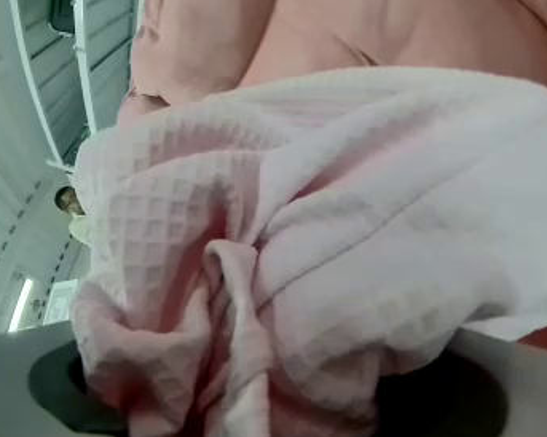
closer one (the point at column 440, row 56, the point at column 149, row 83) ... the point at column 440, row 56
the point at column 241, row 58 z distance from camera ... 257 millimeters
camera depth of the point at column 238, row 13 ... 206 millimeters
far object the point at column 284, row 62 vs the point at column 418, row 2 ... the point at column 284, row 62
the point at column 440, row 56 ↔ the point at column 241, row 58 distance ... 219 millimeters
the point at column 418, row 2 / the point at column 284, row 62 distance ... 148 millimeters
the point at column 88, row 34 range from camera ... 763 millimeters
